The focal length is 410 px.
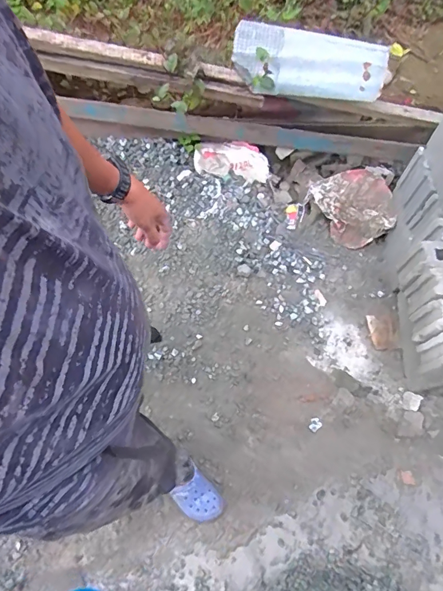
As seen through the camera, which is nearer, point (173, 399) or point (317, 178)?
point (173, 399)

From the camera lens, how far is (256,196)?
164.0 centimetres

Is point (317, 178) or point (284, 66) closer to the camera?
point (284, 66)

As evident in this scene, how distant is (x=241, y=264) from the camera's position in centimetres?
156.5

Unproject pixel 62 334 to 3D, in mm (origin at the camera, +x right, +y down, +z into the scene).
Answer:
(-116, 29, 297)

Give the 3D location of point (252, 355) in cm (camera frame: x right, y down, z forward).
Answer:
(11.1, 21.6, 145.3)

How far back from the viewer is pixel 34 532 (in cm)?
50.2

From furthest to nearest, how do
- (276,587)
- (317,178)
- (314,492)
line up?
(317,178) → (314,492) → (276,587)

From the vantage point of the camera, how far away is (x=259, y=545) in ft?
4.04

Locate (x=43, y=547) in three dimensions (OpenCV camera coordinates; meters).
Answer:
(-0.521, 0.737, 1.189)

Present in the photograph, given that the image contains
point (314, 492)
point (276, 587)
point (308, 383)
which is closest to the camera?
point (276, 587)

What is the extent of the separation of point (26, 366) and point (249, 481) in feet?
3.92

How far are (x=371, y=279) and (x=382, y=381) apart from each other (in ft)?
1.34

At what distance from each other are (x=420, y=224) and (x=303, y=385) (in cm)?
69.7

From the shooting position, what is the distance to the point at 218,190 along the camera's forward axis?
1615 millimetres

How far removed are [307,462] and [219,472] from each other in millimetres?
293

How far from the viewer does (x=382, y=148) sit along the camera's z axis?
164.2 centimetres

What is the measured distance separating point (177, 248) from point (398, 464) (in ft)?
3.54

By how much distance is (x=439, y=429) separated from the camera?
4.520 feet

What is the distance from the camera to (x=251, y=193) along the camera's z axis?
64.57 inches

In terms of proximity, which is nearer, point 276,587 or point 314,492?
point 276,587

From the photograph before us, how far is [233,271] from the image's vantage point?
1562 millimetres

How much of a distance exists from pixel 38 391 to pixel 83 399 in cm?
7.4
